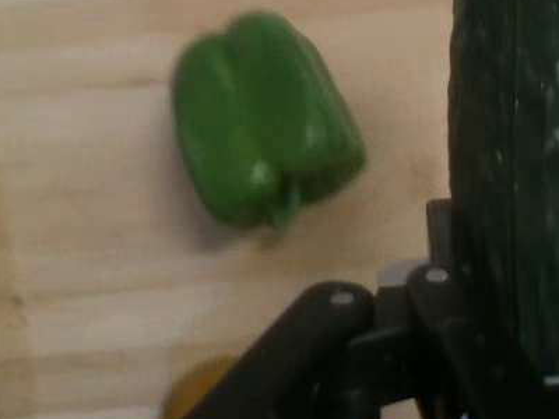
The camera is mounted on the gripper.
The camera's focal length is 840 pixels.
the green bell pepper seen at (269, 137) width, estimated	6.6 centimeters
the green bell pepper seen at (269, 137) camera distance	32.5 centimeters
